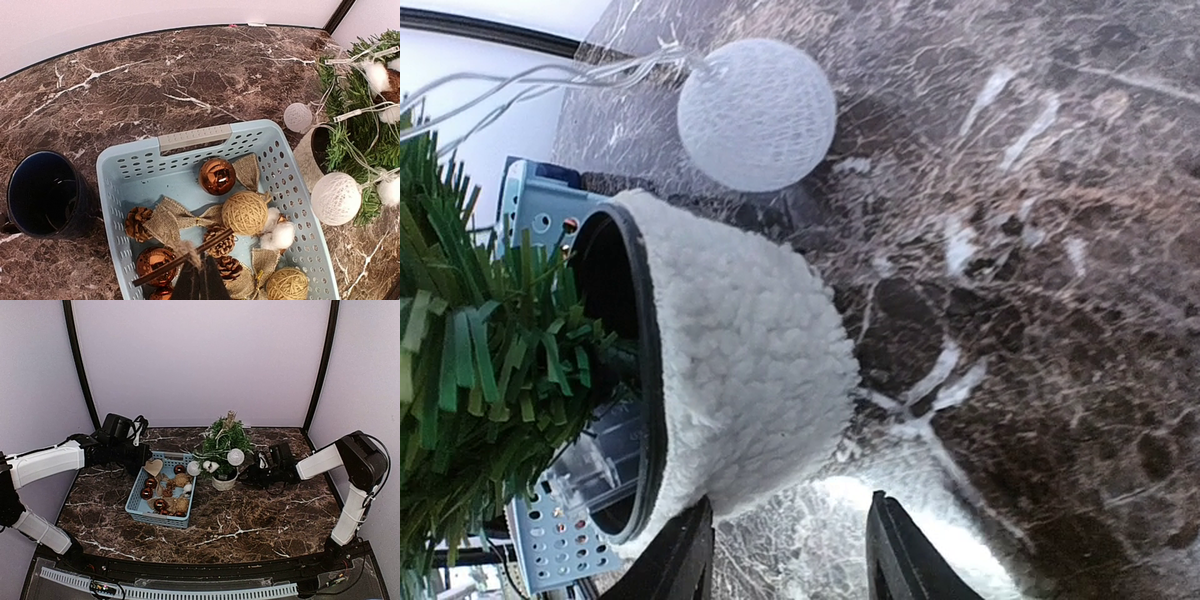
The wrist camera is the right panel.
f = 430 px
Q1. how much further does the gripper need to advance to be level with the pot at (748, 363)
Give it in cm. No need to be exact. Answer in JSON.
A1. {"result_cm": 2}

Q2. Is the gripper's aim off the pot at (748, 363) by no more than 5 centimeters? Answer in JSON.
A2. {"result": true}

